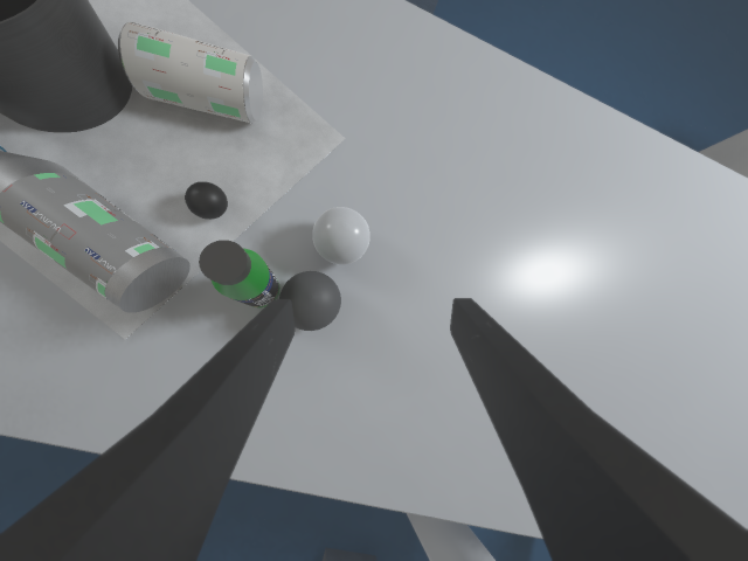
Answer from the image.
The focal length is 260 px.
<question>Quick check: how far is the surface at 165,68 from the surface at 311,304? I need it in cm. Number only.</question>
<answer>28.4</answer>
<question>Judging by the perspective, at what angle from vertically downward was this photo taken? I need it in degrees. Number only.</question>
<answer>17</answer>
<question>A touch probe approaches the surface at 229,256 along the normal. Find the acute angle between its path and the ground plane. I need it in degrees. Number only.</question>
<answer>90</answer>
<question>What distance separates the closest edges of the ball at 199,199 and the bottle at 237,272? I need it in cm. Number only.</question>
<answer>6.8</answer>
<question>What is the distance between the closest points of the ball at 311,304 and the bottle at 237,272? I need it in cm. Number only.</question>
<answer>0.6</answer>
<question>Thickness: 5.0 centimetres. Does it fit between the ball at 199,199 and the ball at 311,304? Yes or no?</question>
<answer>Yes.</answer>
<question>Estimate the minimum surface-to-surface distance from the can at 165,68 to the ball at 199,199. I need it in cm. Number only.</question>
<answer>8.8</answer>
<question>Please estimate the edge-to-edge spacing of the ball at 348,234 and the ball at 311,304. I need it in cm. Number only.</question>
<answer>1.7</answer>
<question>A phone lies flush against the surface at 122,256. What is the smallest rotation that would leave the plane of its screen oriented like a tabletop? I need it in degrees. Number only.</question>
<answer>12</answer>
